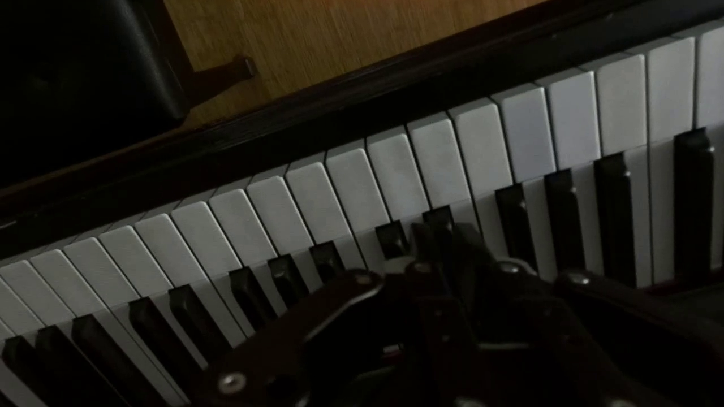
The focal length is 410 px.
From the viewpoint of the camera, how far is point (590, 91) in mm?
204

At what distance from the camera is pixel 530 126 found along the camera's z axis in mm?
212

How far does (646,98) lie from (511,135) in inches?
2.61

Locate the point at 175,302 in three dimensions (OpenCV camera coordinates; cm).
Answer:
(-11.4, 5.9, 25.1)

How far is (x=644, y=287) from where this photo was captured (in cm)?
25.5

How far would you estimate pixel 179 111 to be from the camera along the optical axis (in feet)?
1.683

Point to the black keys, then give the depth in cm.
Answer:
[327,259], 23.9 cm

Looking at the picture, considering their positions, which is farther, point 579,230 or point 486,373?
point 579,230

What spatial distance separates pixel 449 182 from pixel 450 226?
2.4cm

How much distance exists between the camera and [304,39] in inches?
35.66

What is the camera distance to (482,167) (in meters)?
0.222

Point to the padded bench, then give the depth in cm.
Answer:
(85, 68), 48.3 cm

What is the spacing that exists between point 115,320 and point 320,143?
17.8 cm

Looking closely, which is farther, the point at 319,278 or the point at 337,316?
the point at 319,278

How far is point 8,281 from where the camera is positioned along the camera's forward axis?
0.254m

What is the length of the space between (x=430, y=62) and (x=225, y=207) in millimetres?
139

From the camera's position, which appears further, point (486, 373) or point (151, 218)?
point (151, 218)

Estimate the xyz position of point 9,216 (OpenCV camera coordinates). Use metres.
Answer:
(-0.221, 0.007, 0.259)

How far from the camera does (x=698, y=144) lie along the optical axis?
0.210 meters
